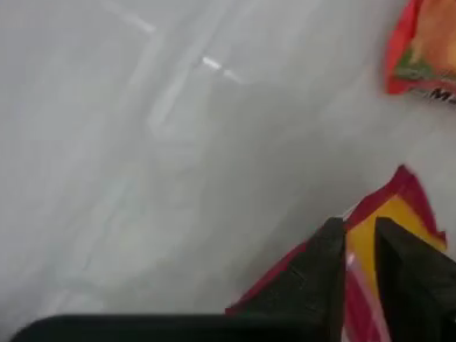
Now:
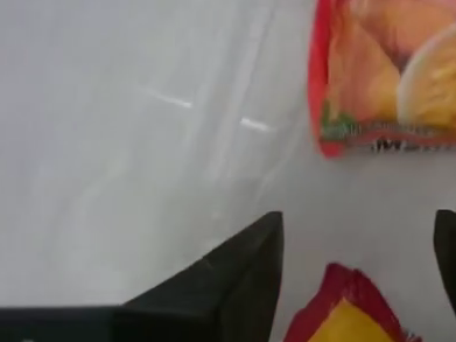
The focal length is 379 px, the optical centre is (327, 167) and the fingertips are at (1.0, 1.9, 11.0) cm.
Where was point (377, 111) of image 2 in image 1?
[450, 65]
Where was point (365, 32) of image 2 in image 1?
out of view
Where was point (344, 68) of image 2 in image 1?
[434, 27]
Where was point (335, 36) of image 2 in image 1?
[427, 0]
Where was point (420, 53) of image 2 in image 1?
out of view
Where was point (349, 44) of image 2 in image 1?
[441, 10]
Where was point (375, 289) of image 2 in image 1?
[418, 193]
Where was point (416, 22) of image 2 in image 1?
out of view
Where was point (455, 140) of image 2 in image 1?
out of view
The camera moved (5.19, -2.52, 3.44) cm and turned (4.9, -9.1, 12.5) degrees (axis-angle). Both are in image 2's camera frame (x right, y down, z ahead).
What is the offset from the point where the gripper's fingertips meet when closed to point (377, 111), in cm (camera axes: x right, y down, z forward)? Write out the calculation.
Same point in image 1: (450, 65)
Lens distortion: small
Corrected for the turn = (450, 65) rotated by (-4.9, 9.1, -12.5) degrees = (493, 62)
Shift in x = 493 - 377 = 116 px
Pixels from centre = 493 - 327 = 166 px
Depth = (focal length * move right - pixels from centre * move ahead) / shift = (379 * 5.19 - 166 * 3.44) / 116 = (1967.01 - 571.04) / 116 = 1395.97 / 116 = 12.0 cm
Right of the camera = (x - centre x) * depth / focal length = (377 - 327) * 12.0 / 379 = 1.6 cm
Down from the camera = (y - centre y) * depth / focal length = (111 - 167) * 12.0 / 379 = -1.8 cm
Offset = (right, down, depth) - fingertips = (1.6, -1.8, 12.0) - (1.0, 1.9, 11.0) = (0.6, -3.7, 1.0) cm
Between the fingers? no
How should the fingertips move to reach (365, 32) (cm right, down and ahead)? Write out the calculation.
Same point in image 1: out of view, so can't triangulate
Depth ~ 11.8 cm
Right of the camera = (x - centre x) * depth / focal length = (365 - 327) * 11.8 / 379 = 1.2 cm
Down from the camera = (y - centre y) * depth / focal length = (32 - 167) * 11.8 / 379 = -4.2 cm
Offset = (right, down, depth) - fingertips = (1.2, -4.2, 11.8) - (1.0, 1.9, 11.0) = (0.2, -6.1, 0.8) cm
Between the fingers? no
